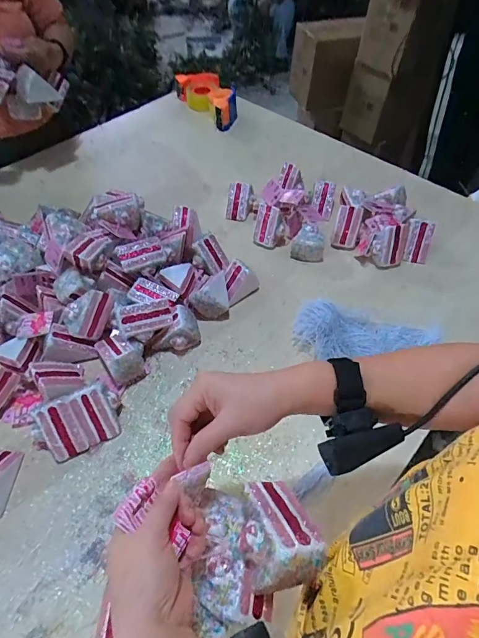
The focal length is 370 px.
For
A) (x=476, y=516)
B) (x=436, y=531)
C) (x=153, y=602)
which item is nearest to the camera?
(x=476, y=516)

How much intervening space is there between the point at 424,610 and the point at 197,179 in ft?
3.267

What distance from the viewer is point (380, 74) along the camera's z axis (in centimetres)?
184.1

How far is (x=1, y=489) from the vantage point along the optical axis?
508 millimetres

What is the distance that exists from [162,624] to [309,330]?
0.486 meters

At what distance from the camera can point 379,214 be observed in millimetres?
812

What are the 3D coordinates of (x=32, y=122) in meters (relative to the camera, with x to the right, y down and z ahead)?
(-0.513, -0.487, 0.919)

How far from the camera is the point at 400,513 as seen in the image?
10.40 inches

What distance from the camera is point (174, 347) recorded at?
2.166ft

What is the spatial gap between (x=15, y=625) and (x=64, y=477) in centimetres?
17.1

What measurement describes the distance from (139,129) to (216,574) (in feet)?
3.570

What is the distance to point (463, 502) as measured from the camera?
0.214m

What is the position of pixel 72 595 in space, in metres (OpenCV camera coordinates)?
(-0.213, 0.352, 0.472)

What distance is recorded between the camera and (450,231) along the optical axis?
0.894 meters

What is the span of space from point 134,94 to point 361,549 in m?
2.517

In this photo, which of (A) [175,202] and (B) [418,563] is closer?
(B) [418,563]

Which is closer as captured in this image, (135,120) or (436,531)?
(436,531)

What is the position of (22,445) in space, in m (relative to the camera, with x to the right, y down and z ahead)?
(-0.339, 0.198, 0.580)

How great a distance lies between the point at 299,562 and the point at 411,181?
945mm

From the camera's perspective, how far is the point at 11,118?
2.993ft

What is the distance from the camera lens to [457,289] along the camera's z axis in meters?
0.802

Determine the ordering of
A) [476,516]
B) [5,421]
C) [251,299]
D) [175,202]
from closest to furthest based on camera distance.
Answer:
[476,516] → [5,421] → [251,299] → [175,202]
